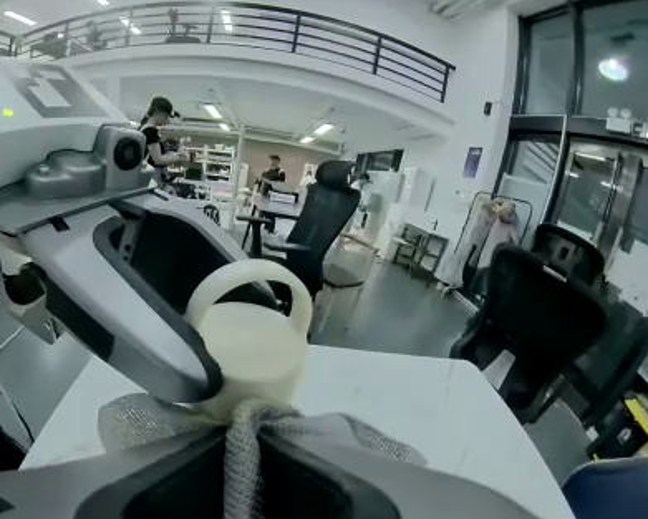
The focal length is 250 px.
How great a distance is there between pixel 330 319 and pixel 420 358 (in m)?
1.72

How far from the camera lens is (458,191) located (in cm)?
371.4

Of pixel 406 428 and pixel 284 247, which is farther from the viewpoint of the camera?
pixel 284 247

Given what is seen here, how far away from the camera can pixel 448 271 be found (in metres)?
3.54

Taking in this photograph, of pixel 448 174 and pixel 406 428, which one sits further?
pixel 448 174

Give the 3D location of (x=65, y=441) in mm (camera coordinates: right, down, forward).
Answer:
(-236, 169, 111)

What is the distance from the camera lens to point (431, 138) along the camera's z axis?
4407 mm

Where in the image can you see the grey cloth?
(239, 496)

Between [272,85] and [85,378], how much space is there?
4.25m

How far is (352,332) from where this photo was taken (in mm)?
2069

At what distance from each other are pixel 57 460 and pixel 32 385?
1271mm

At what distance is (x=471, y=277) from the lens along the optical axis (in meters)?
3.45

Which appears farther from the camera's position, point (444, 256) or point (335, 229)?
point (444, 256)

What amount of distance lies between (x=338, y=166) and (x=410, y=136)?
4154 mm

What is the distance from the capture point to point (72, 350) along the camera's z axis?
85.8cm

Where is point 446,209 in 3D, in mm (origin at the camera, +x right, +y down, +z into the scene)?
(1854, -769, 3869)

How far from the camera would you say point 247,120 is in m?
5.01

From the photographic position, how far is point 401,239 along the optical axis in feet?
14.06
